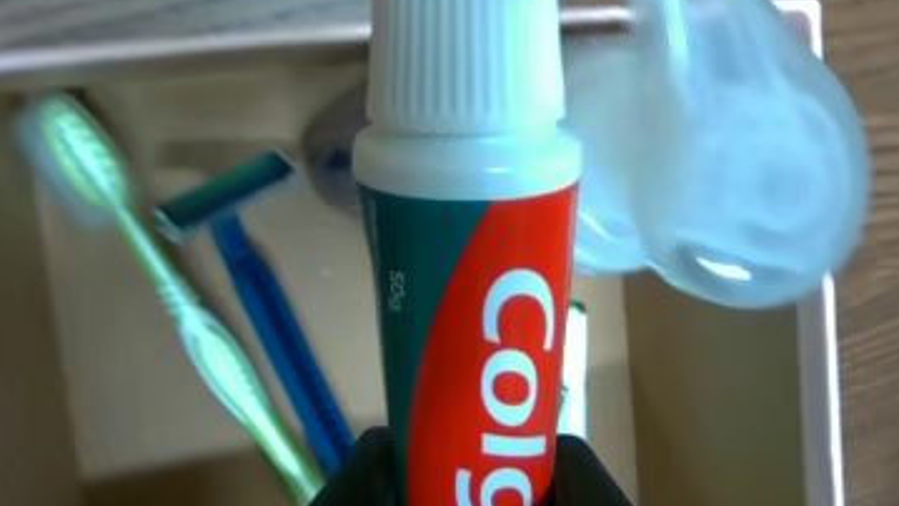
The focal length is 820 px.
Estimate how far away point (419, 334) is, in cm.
7.4
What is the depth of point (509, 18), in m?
0.070
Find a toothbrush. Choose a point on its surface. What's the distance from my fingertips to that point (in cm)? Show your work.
Where the fingertips would meet: pixel (471, 466), depth ~ 9.5 cm
Toothbrush: pixel (78, 161), depth ~ 22.4 cm
Forward = object depth - fingertip depth = 22.4 - 9.5 = 12.9 cm
Right of the fingertips ~ -11.0 cm
Down from the fingertips ~ -3.8 cm
Straight-line distance = sqrt(forward**2 + right**2 + down**2) = sqrt(12.9**2 + (-11.0)**2 + (-3.8)**2) = 17.4 cm
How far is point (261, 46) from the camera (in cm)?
15.7
